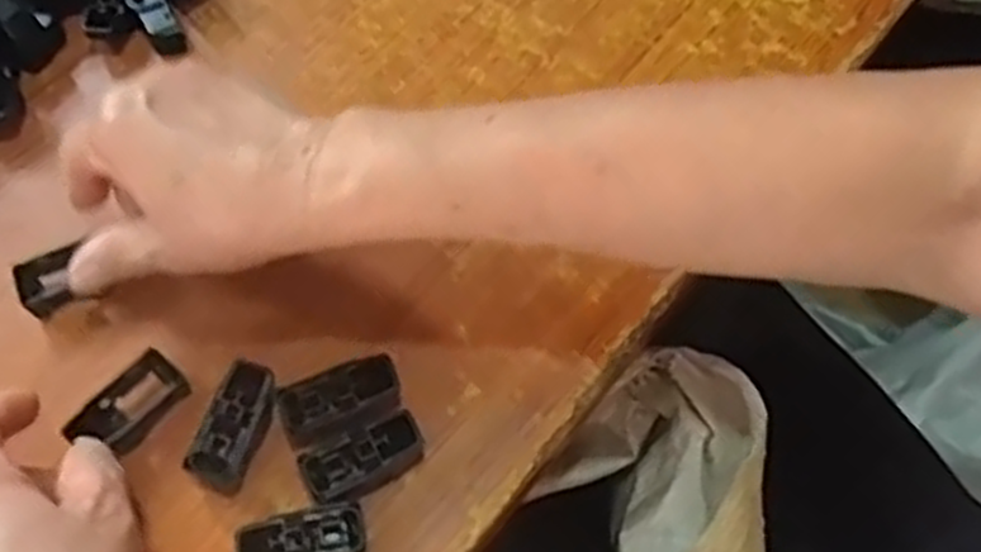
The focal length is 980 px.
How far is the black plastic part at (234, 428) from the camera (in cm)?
41.2
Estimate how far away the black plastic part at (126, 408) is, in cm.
41.3
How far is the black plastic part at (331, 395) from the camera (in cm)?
41.5
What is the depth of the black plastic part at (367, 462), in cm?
40.6
